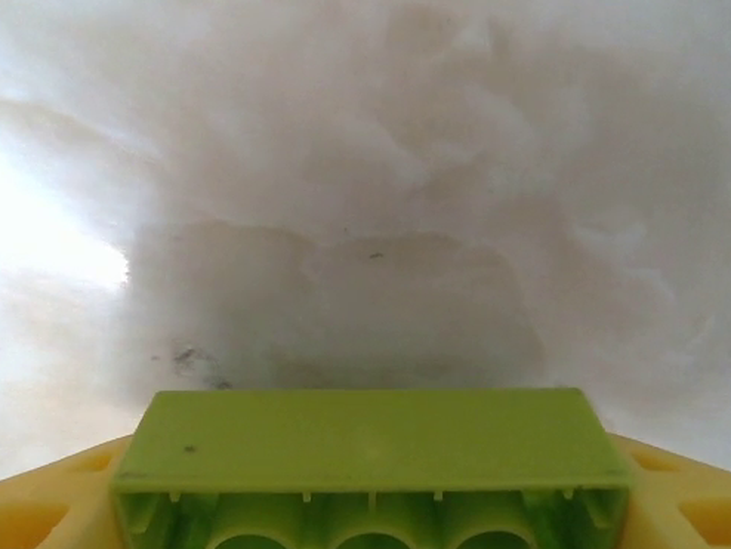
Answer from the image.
Input: I need the actual distance from the spot at [711, 34] to the lime brick at [373, 441], not the on-screen one.
A: 4.2 centimetres B: 2.3 centimetres C: 14.0 centimetres D: 7.7 centimetres
Output: D
Input: I need the actual distance from the spot at [527, 477] to the spot at [511, 67], not the on-screen one.
A: 5.7 centimetres B: 2.7 centimetres
Output: A
Input: I need the actual distance from the spot at [203, 234] to the spot at [43, 184], not the on-screen one.
A: 5.5 centimetres B: 2.6 centimetres
Output: B
